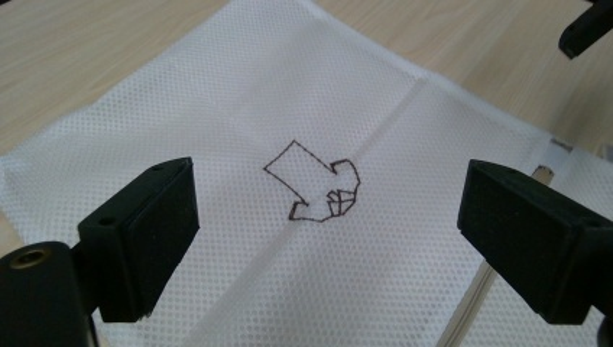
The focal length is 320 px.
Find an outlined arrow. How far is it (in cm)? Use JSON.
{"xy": [311, 190], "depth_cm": 22.2}
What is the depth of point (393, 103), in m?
0.262
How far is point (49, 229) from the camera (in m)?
0.206
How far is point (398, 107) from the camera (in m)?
0.259
